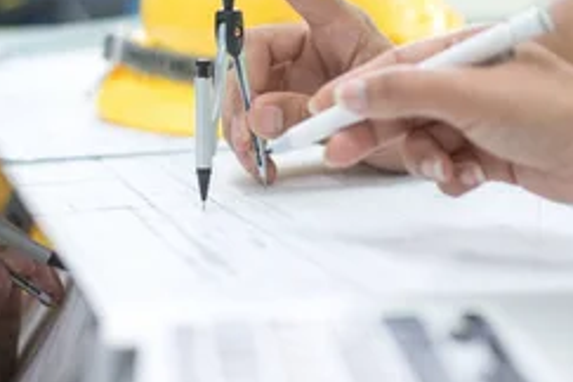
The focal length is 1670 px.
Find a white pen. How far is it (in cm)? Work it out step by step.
Position in the image: (439, 60)
Endpoints: (269, 152), (545, 15)
Size in the image = √((545 - 269)² + (152 - 15)²) = 308 px
Physical size ≈ 14.3 cm
Distance = focal length · physical size / size in the image = 1670 · 14.3 / 308 = 77.5 cm
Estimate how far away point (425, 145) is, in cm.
80.6
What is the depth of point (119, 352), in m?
0.654
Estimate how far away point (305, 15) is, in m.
0.998
